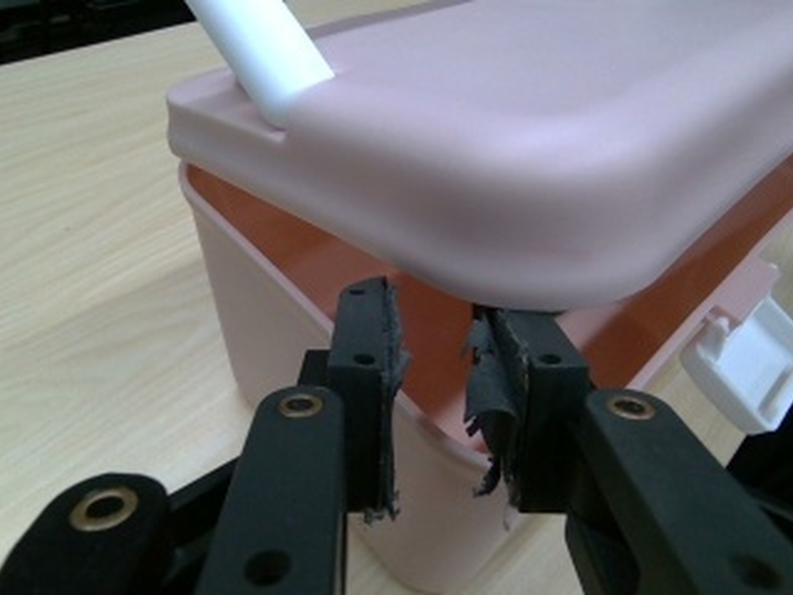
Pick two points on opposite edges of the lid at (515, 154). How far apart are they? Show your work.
Real size ≈ 18.1 cm
Edges: (179, 154), (786, 154)
Size in the image = 786 − 179 = 607 px
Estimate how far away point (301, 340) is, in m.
0.16
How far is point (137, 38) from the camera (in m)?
0.53
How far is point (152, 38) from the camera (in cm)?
52.9
